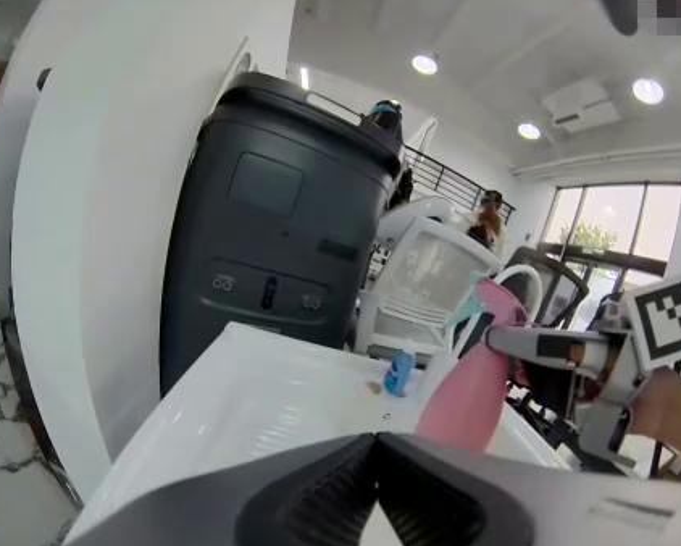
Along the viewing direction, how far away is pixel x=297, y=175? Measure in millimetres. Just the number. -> 581
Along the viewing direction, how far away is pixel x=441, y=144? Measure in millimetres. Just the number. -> 5596
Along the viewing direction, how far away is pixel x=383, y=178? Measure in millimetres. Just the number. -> 681
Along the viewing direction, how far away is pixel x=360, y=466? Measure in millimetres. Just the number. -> 80
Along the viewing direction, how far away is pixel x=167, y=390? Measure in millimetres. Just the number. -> 571
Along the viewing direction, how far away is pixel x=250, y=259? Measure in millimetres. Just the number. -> 586
